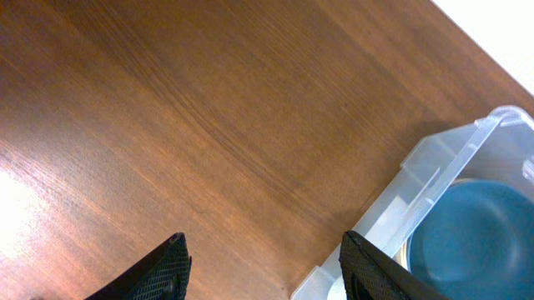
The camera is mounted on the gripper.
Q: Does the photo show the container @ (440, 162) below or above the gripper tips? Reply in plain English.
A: In the photo, the container @ (440, 162) is above the gripper tips.
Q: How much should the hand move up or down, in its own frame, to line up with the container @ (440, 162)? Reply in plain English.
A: The TCP, moving up or down in the gripper frame to center on the container @ (440, 162), needs to go 3.5 in down.
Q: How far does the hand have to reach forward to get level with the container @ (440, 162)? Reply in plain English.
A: Counting only the direction the gripper points, the container @ (440, 162) is ahead of the jaw tips by 8.8 in.
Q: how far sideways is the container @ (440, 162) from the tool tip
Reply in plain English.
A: The horizontal offset in the image from the tool tip to the container @ (440, 162) is 8.4 in to the right.
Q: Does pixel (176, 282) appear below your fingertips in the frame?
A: Yes.
